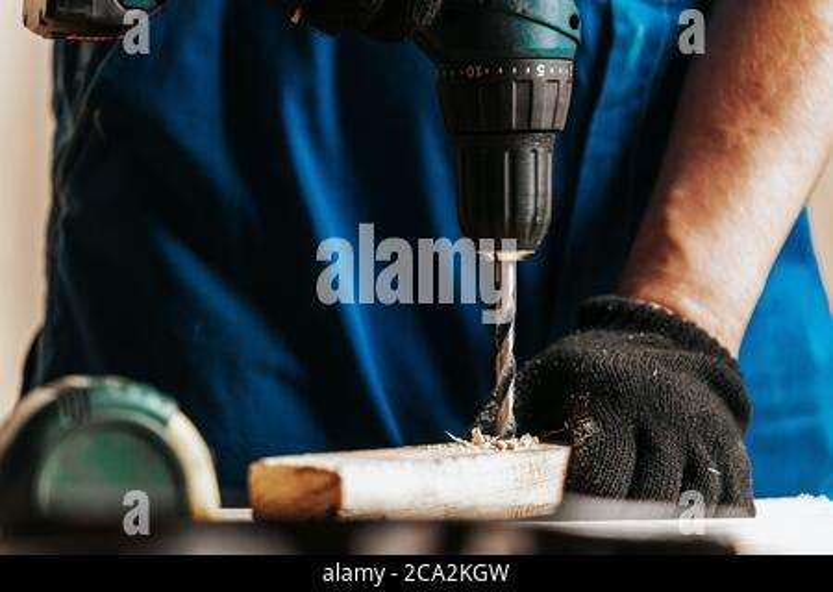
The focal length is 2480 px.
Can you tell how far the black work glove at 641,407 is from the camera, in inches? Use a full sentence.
Seen from the camera, the black work glove at 641,407 lies at a depth of 40.3in.

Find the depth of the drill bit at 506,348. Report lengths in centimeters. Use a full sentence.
In camera coordinates, the drill bit at 506,348 has a depth of 104.3cm.

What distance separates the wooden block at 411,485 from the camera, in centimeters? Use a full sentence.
The camera sees the wooden block at 411,485 at a depth of 93.1cm.

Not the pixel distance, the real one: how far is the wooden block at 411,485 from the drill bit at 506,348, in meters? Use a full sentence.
The segment joining the wooden block at 411,485 and the drill bit at 506,348 has a length of 0.129m.

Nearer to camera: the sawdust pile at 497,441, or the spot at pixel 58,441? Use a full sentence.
The sawdust pile at 497,441 and the spot at pixel 58,441 differ in depth, and the closer of them is the spot at pixel 58,441.

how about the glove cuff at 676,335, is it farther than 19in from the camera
yes

